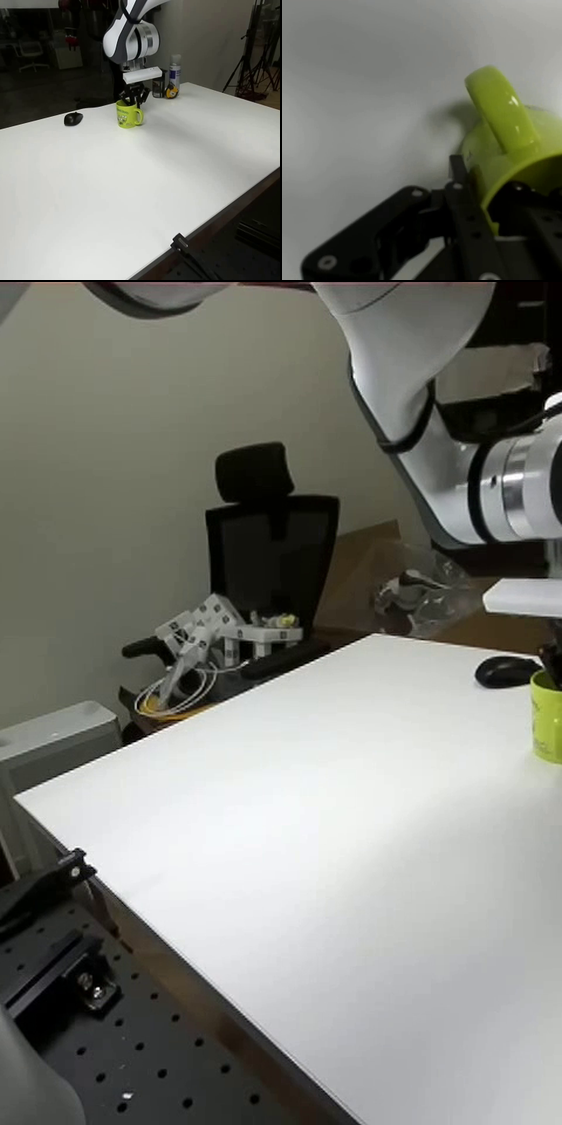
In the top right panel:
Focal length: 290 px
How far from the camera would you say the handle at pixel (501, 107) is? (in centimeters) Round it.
13 centimeters

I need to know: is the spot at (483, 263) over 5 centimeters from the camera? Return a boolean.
True

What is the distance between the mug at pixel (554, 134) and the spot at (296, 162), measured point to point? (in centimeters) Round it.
18 centimeters

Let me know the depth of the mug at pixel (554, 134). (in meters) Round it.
0.13 meters

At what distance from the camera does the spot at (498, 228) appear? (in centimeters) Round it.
13 centimeters

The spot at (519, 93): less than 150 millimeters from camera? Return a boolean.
False

